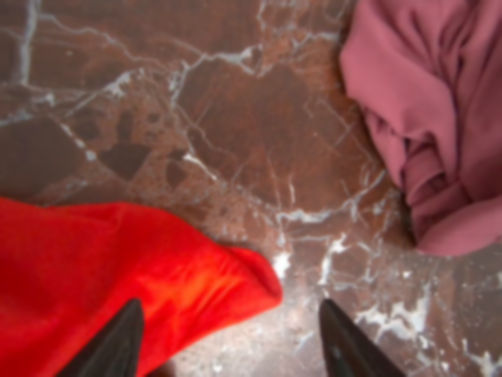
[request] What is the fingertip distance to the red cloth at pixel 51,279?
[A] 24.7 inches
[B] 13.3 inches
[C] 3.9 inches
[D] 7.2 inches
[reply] [C] 3.9 inches
